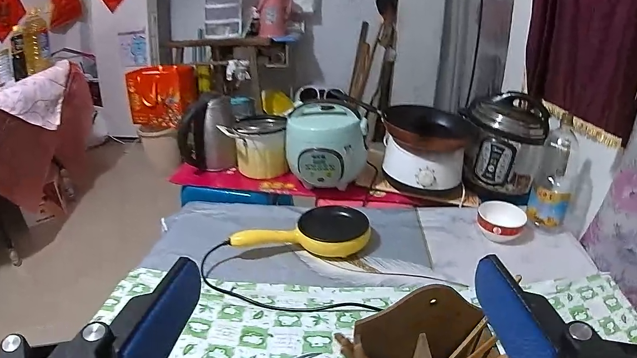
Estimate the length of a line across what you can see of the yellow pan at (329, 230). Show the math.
True span ≈ 26.3 cm
Opposite edges: (238, 232), (370, 232)
Span in the image = 370 - 238 = 132 px
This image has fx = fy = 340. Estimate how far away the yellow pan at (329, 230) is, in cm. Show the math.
Depth = focal length × true span / span in the image = 340 × 26.3 / 132 = 67.7 cm
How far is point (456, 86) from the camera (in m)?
2.245
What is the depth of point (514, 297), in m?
0.084
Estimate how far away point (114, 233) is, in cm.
132.4
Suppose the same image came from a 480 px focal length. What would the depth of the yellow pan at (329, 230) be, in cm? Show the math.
Depth = focal length × true span / span in the image = 480 × 26.3 / 132 = 95.6 cm
